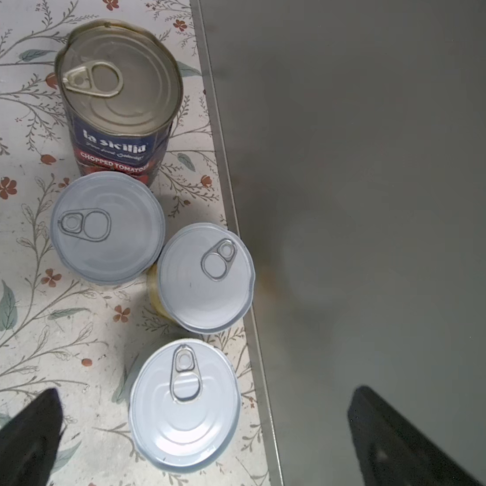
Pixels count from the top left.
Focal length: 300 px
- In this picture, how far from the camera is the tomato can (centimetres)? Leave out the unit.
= 17.6
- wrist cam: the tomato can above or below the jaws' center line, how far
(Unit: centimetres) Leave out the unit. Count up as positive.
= +7.2
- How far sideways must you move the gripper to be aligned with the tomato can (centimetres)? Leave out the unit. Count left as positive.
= +4.9
